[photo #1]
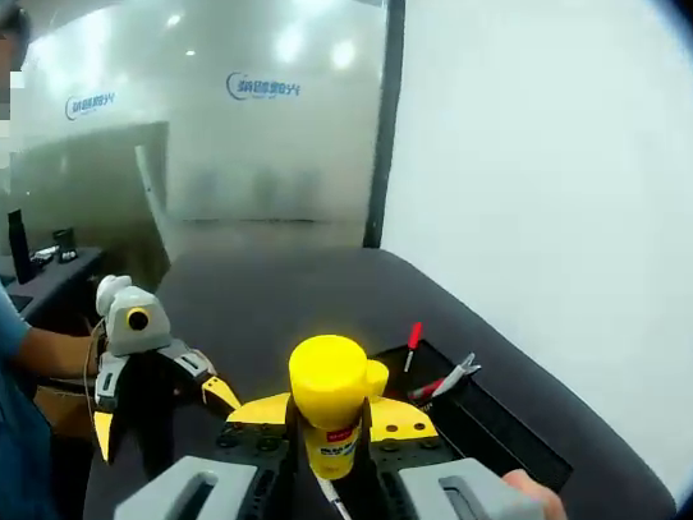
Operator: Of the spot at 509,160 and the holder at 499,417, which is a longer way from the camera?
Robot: The spot at 509,160
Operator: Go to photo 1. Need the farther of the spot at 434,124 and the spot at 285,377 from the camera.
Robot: The spot at 434,124
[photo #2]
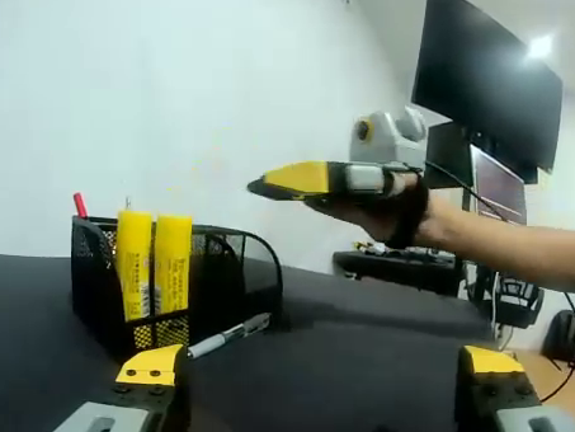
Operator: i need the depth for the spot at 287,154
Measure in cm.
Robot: 99.4cm
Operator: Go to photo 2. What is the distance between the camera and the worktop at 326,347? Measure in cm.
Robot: 24.2cm
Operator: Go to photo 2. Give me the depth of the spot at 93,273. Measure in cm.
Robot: 18.2cm
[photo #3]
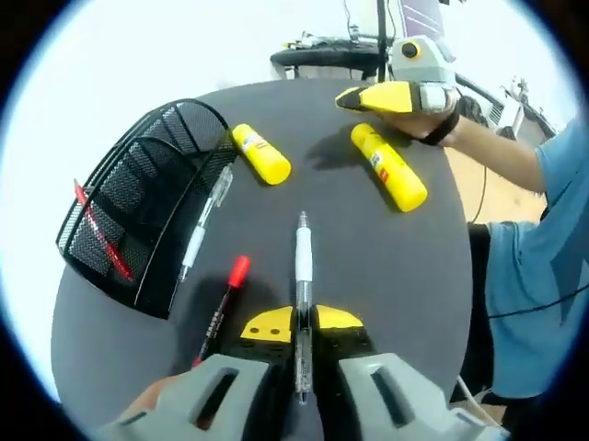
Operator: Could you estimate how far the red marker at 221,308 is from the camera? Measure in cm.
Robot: 12.7cm
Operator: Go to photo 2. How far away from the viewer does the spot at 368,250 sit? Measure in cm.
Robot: 144.2cm
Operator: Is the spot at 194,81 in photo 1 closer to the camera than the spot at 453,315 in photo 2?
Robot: No
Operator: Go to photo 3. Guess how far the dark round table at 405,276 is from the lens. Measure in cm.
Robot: 13.0cm
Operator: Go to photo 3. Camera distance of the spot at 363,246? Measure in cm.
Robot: 14.9cm
